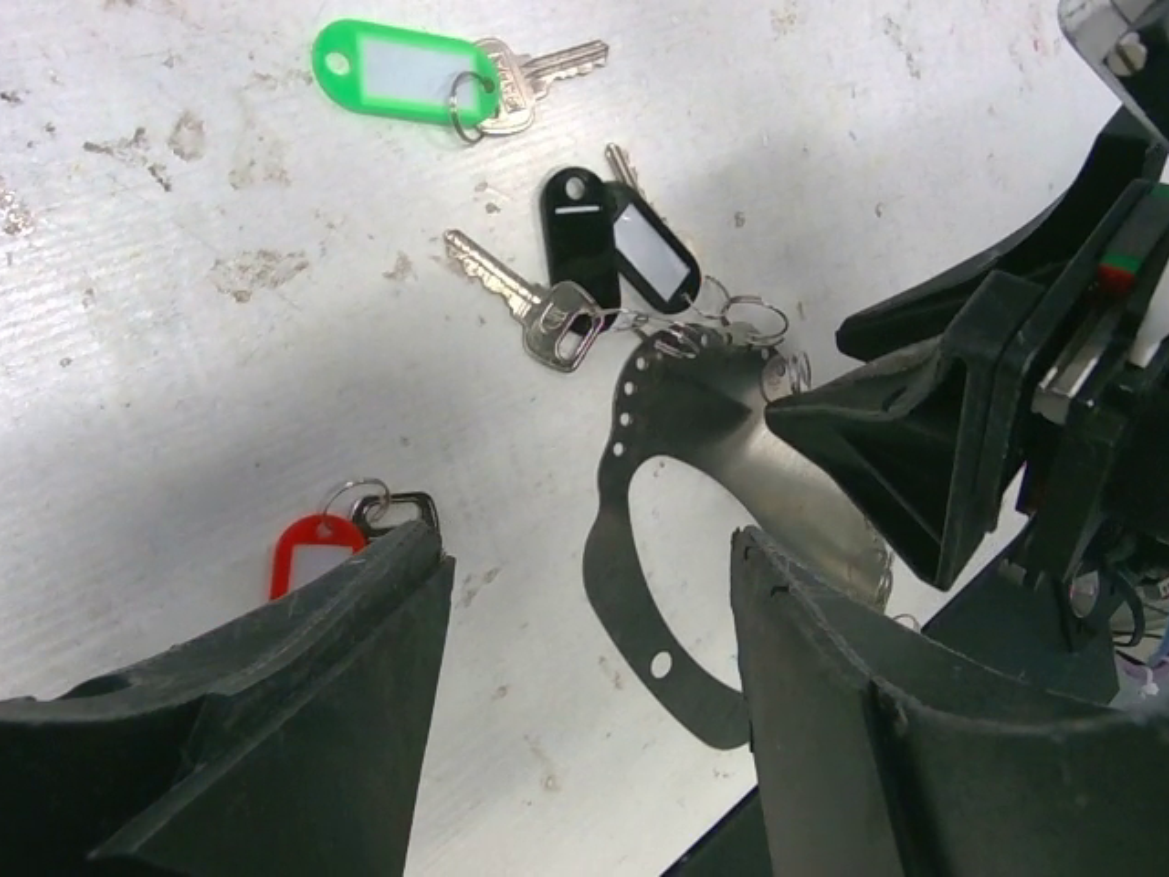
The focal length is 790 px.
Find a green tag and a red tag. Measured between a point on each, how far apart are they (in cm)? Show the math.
Green tag: pixel (386, 68), depth ≈ 20.0 cm
Red tag: pixel (322, 528), depth ≈ 19.6 cm
Offset in the image plane ≈ 11.8 cm
Depth offset = 20.0 - 19.6 = 0.4 cm
Total distance = √(offset in the image plane² + depth offset²) = √(11.8² + 0.4²) = 11.8 cm
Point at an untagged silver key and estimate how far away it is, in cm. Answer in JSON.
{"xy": [548, 309], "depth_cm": 23.0}
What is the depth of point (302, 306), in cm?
19.3
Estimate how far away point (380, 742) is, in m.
0.11
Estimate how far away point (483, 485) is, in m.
0.22
